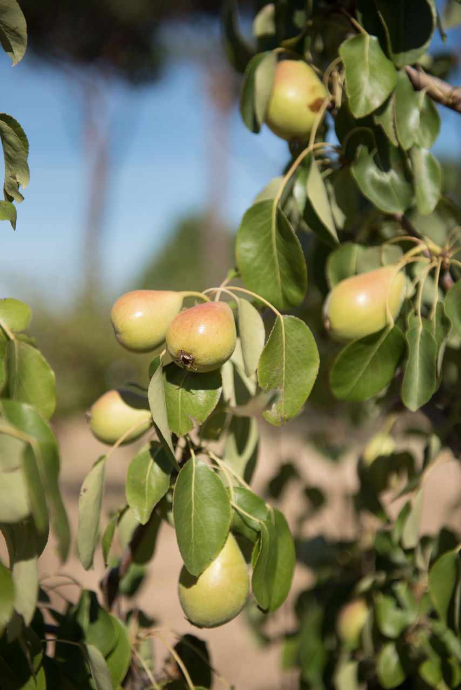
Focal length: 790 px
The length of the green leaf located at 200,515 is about 0.072 meters.
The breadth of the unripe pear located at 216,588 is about 0.047 meters.
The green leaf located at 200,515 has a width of 0.036 meters.
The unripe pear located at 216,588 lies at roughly 0.510 meters from the camera.
